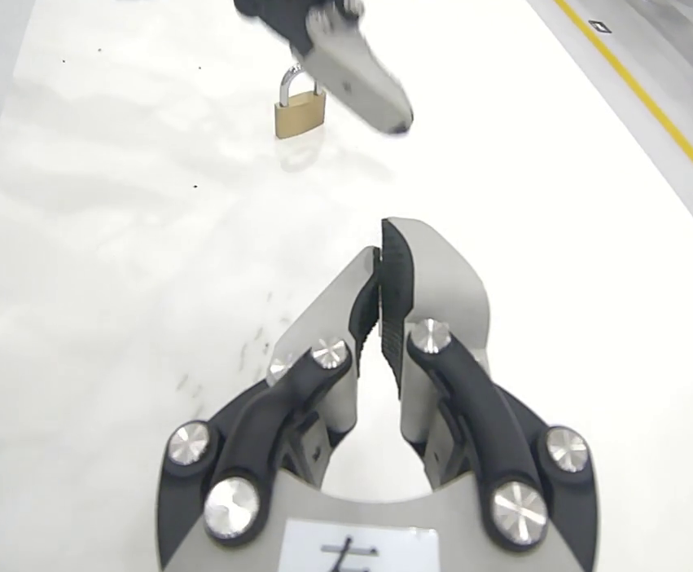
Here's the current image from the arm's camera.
- What depth would a depth sensor at the camera report for pixel (225,87)? Tell me briefly.
- About 13.2 in from the camera.
- What is the Euclidean distance between pixel (92,299) and pixel (124,451)? Tell me briefly.
- 3.6 in
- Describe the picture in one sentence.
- A robot gripper with its jaws nearly closed is over a white surface, with a padlock and part of another gripper further away.
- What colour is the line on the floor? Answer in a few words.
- It is yellow.
- How far into the scene is the white table @ (569,241), counting from the camera? Tell me briefly.
- 12.2 in, roughly.
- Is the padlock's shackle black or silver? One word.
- Silver
